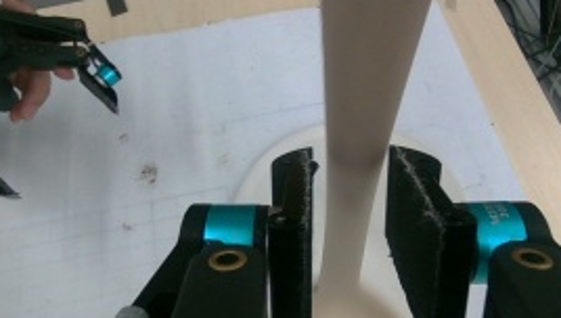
Has the point at x=264, y=97 got more than 30 cm of space between it and the camera?
Yes.
what depth is the point at x=170, y=160 at
I need it in centimeters. Just the number.
44.8
Tell which is farther away: the point at x=63, y=180 or the point at x=124, y=44.
point at x=124, y=44
